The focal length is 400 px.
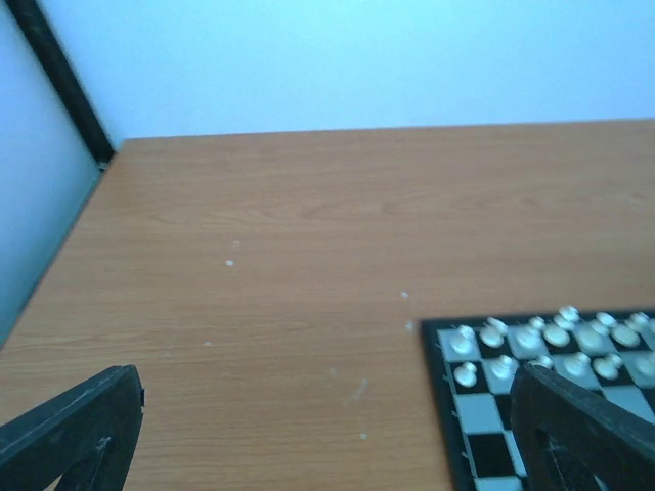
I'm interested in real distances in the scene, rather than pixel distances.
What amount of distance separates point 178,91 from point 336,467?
1.832 feet

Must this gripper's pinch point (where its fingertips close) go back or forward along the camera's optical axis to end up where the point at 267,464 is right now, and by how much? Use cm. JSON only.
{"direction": "forward", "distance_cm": 22.9}

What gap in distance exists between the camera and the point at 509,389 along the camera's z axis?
0.343 meters

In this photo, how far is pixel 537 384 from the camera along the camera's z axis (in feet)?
0.272

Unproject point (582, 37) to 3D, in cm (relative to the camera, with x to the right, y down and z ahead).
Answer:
(36.6, -29.7, 55.9)

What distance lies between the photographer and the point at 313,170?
59.2cm

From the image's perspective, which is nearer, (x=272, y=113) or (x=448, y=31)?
(x=448, y=31)

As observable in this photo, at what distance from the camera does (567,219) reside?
1.648 ft

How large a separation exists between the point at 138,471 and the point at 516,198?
521mm

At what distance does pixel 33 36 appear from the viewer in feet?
1.699

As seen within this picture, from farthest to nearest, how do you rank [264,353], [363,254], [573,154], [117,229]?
[573,154], [117,229], [363,254], [264,353]

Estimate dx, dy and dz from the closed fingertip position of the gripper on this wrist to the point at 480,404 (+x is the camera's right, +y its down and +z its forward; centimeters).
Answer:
(13.1, 9.8, 24.0)

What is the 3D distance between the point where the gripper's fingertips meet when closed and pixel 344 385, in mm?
289

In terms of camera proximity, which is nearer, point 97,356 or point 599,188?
point 97,356

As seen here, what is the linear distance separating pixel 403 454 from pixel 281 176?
0.398m

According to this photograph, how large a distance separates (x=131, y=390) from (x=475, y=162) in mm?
589

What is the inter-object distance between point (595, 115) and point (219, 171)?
2.018 ft

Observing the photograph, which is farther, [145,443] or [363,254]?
[363,254]

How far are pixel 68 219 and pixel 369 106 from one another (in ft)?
1.622

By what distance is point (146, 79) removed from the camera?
0.593m

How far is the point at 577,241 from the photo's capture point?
476 millimetres

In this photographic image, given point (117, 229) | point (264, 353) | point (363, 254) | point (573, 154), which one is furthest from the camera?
point (573, 154)

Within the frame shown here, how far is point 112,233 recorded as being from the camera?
516 mm

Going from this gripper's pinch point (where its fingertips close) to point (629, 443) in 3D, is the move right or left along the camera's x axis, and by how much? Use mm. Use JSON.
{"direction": "right", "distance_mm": 45}

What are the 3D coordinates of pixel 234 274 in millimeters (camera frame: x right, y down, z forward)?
(-103, 31, 463)

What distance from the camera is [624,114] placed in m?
0.652

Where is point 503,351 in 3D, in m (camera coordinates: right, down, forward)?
(0.165, 0.096, 0.367)
